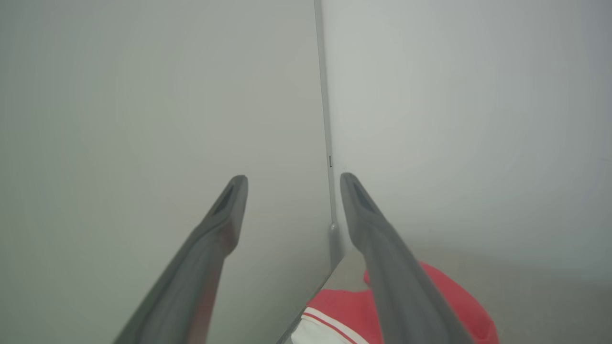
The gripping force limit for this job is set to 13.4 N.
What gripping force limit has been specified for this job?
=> The specified gripping force limit is 13.4 N.
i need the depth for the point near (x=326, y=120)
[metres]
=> The z-distance from the camera to the point near (x=326, y=120) is 0.655 m.
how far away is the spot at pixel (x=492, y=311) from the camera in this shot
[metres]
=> The camera depth at the spot at pixel (x=492, y=311) is 0.309 m.
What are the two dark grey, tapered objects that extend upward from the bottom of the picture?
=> They are the fingers of a gripper.
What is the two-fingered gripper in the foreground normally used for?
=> It is normally used for grasping and holding objects.
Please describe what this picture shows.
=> The picture shows two grey gripper fingers in front of pale, plain surfaces, with a red and white item partly visible at the bottom.
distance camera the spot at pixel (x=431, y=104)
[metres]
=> Judging by eye, the spot at pixel (x=431, y=104) is 0.519 m from the camera.
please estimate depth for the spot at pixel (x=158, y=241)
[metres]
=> The z-distance from the camera to the spot at pixel (x=158, y=241) is 0.345 m.
